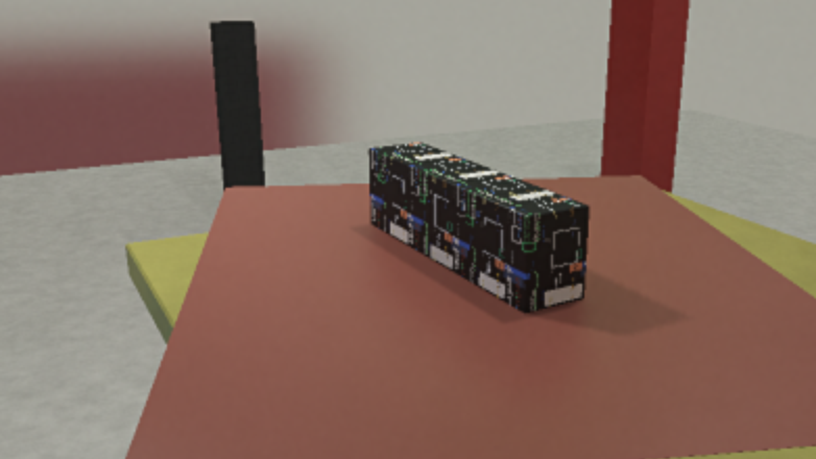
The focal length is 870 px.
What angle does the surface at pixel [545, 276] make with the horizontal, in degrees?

90

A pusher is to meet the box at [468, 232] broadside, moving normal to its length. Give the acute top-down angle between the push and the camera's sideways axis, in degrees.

28

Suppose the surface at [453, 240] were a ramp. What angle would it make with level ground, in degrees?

90

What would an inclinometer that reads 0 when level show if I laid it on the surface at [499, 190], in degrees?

1

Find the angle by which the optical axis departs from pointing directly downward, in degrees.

72

